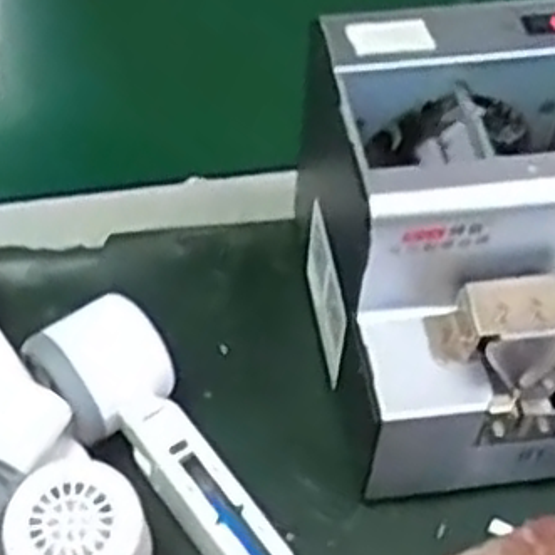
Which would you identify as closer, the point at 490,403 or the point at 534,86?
the point at 490,403

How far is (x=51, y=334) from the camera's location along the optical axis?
0.481 meters

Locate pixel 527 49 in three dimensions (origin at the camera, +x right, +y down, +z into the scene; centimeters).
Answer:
(11.1, -10.1, 47.2)

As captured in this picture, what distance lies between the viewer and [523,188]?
42.7 cm

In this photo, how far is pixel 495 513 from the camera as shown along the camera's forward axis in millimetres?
489

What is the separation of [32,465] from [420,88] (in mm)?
242

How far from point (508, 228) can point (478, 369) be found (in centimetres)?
6.0

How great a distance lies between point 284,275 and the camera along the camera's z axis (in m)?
0.576

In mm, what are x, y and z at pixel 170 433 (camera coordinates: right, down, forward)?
(-48, 70, 462)

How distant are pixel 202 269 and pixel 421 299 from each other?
152 millimetres

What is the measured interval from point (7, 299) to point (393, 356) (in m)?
0.219

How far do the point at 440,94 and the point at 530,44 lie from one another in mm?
44

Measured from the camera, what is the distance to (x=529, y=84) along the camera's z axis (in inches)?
19.24

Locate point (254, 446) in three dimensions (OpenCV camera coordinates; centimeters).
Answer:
(-1.2, 8.5, 51.6)

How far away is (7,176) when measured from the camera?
37.05 inches

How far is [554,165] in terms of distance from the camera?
43.5cm

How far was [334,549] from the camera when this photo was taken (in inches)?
19.10

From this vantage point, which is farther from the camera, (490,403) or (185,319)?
(185,319)

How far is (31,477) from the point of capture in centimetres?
43.4

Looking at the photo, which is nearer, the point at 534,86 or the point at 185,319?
the point at 534,86

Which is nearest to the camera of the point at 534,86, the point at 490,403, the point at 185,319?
the point at 490,403

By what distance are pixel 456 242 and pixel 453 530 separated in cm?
14.3

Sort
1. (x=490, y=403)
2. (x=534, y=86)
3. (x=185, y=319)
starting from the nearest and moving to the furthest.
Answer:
1. (x=490, y=403)
2. (x=534, y=86)
3. (x=185, y=319)
